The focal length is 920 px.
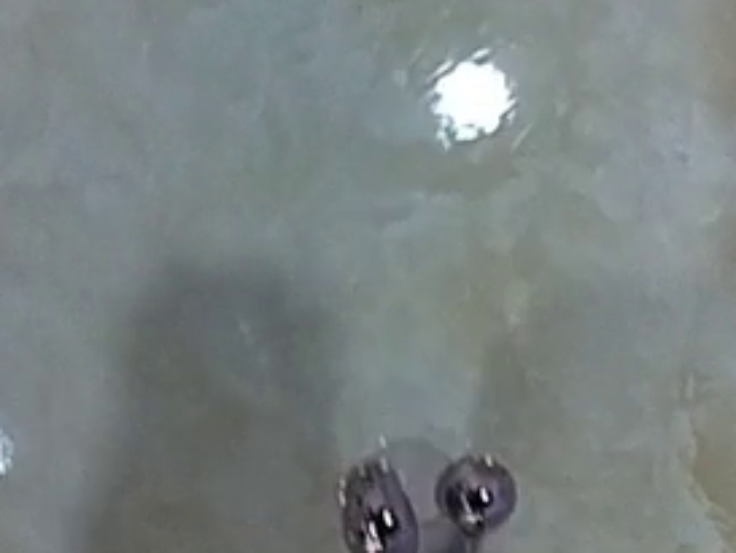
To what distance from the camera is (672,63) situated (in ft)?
0.520

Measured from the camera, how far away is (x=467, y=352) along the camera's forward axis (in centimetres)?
16.1

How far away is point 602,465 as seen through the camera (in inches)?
6.37

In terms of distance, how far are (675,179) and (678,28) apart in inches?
1.11

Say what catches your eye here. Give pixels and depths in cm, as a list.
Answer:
- lavender earbud (419, 513): 16.2 cm

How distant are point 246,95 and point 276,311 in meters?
0.038

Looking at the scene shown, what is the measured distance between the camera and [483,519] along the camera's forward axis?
0.531 ft

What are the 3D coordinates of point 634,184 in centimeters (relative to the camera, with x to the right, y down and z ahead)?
(4.8, -1.6, 15.9)

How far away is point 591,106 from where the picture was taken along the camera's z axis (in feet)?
0.521

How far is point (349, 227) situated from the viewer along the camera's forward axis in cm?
15.9

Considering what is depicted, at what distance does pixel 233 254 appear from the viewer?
159 mm

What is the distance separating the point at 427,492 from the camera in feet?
0.530

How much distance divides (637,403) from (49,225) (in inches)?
4.34

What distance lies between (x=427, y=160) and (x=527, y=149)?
0.018 m

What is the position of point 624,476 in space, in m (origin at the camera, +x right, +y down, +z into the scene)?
(0.046, 0.037, 0.162)
